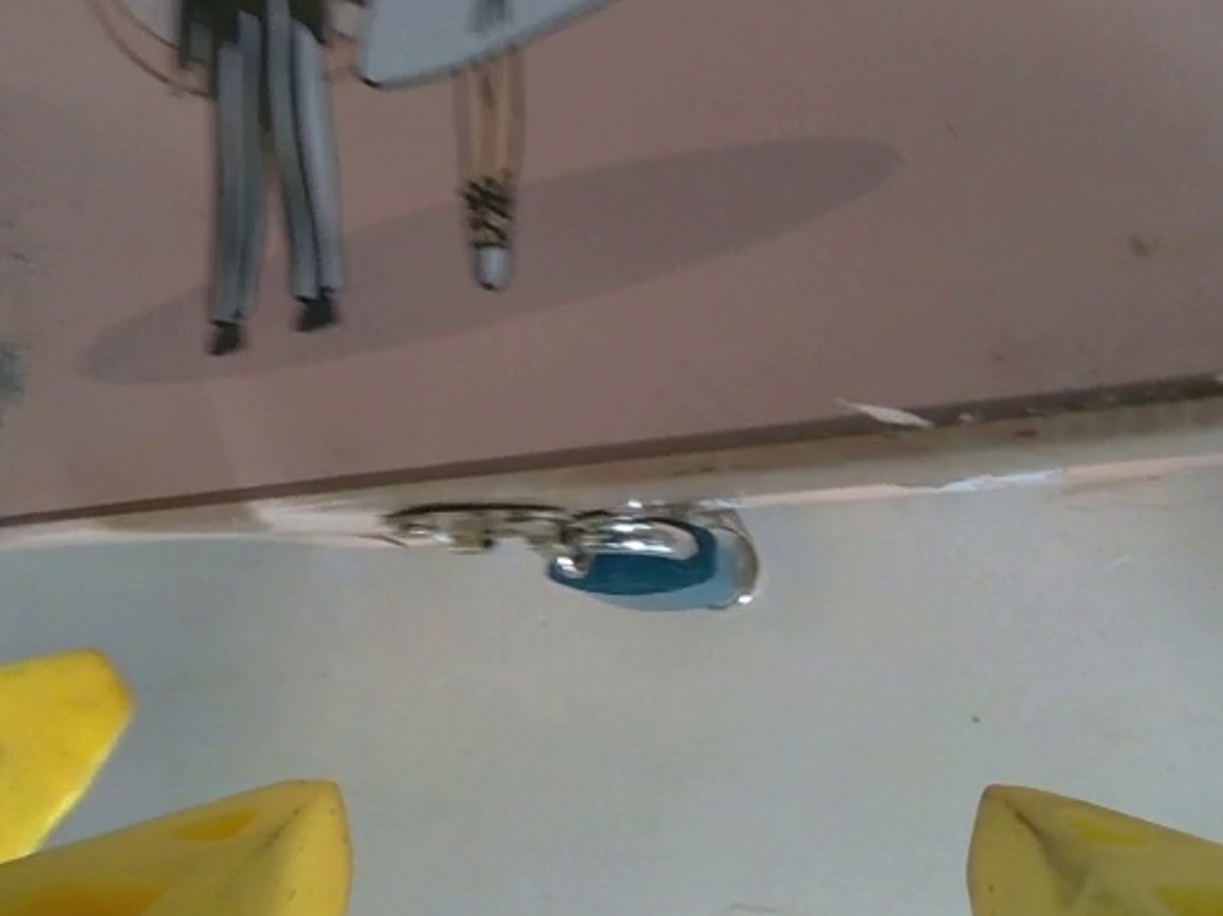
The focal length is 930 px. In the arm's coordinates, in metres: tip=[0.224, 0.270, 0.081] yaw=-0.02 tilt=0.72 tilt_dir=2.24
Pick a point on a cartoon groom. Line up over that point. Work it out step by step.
Cartoon groom: at (256, 24)
Spot straight below the gripper: (861, 727)
Gap right in the picture ~ -0.045 m
Gap up in the picture ~ 0.089 m
Picture right, in the arm's axes = (cos(yaw), sin(yaw)) = (cos(-0.02), sin(-0.02)) = (1.000, -0.020)
Picture up, in the arm's axes = (-sin(yaw), cos(yaw)) = (0.020, 1.000)
Move = gap right * picture right + gap up * picture up = -0.045 * (1.000, -0.020) + 0.089 * (0.020, 1.000) = (-0.043, 0.090) m
Target = tip + move = (0.224, 0.270) + (-0.043, 0.090) = (0.181, 0.360) m
Distance to move = sqrt((-0.043)**2 + 0.090**2) = 0.100 m
Lined up already (within 0.02 m)? 0.100 >= 0.02, so no
